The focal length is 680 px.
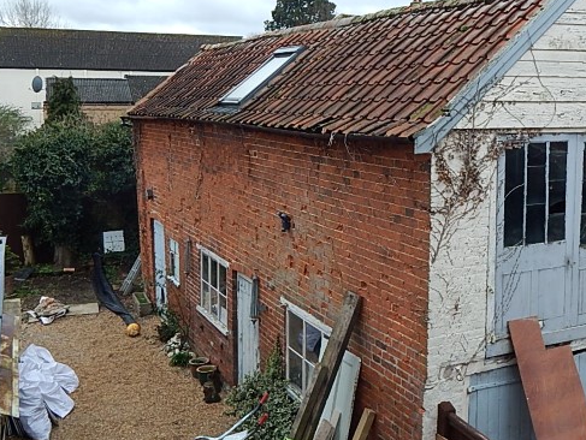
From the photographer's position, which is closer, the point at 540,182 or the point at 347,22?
the point at 540,182

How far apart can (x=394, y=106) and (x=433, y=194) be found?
1.10 meters

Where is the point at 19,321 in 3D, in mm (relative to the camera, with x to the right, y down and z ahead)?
(-5994, 2207, 15350)

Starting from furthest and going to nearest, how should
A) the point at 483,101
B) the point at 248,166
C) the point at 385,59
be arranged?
1. the point at 248,166
2. the point at 385,59
3. the point at 483,101

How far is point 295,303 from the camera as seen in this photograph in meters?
8.76

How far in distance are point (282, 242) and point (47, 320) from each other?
334 inches

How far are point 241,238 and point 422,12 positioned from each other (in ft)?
13.9

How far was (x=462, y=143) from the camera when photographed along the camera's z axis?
625cm

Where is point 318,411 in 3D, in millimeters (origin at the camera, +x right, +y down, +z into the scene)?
(283, 2070, 7494)

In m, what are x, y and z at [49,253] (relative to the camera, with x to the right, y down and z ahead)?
(-6.95, 0.91, 19.81)

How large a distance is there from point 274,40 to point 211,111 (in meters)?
2.78

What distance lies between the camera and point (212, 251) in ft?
38.1

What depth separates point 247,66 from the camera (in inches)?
469

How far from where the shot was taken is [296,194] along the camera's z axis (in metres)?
8.48

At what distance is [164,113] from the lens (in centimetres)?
1282

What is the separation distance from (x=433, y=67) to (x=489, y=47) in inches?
25.5

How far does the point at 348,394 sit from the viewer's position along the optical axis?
757cm

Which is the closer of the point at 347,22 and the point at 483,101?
the point at 483,101

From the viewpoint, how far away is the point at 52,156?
1822 cm

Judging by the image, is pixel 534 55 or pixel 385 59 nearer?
pixel 534 55

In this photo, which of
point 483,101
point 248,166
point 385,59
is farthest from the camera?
point 248,166

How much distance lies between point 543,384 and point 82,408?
7.42 m

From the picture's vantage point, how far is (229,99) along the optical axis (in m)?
10.0
